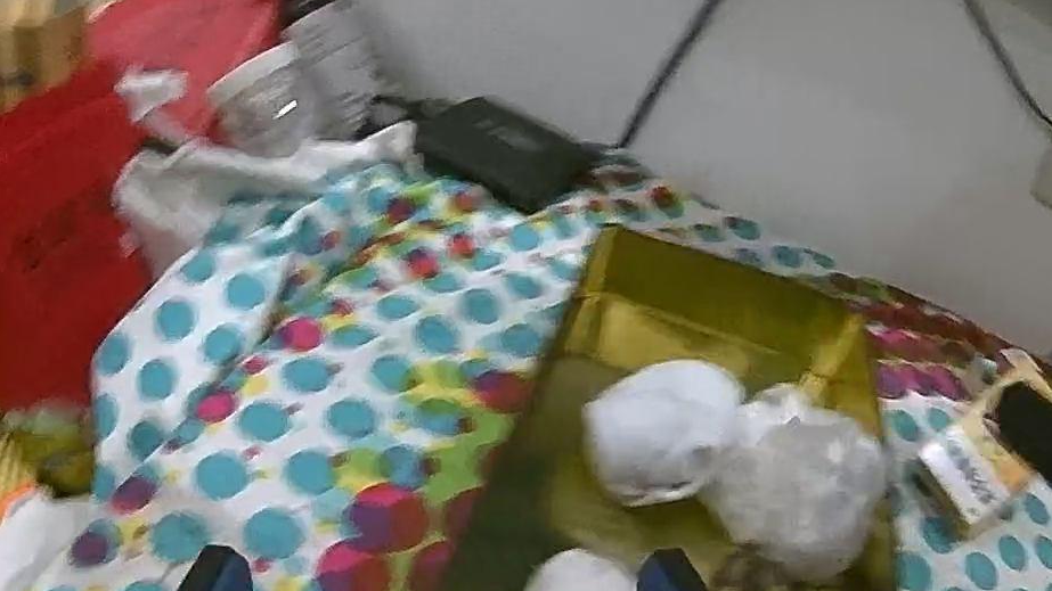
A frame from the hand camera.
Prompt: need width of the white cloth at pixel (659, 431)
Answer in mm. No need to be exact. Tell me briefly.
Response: A grasp on the white cloth at pixel (659, 431) requires a jaw opening of about 59mm.

